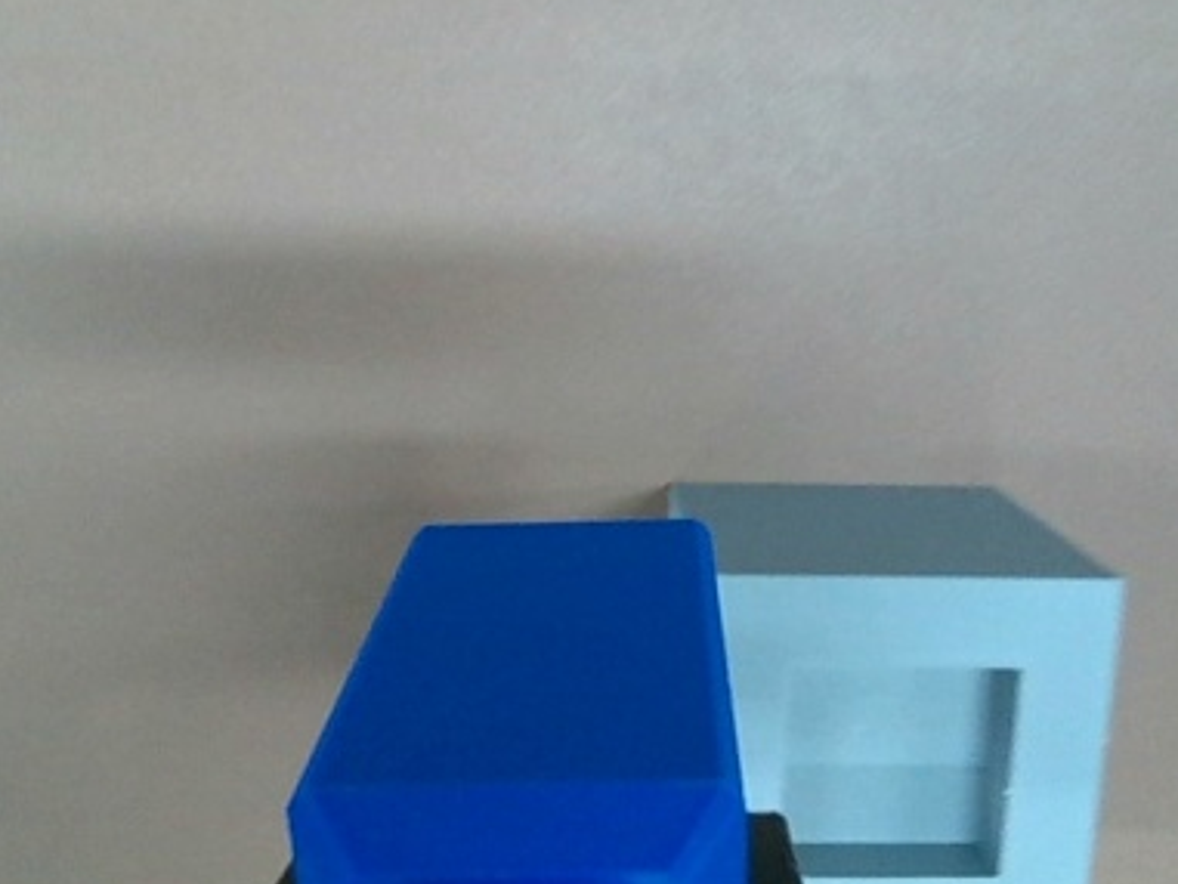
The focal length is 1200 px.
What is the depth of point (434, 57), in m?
0.299
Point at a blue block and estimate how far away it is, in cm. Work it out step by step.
Location: (517, 817)
Endpoints: (295, 852), (746, 841)
Apparent size = sqrt((746 - 295)^2 + (852 - 841)^2) = 451 px
Actual size: about 4.5 cm
Depth = focal length * actual size / apparent size = 1200 * 4.5 / 451 = 12.0 cm
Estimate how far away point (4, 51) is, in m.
0.294
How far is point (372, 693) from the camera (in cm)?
13.7
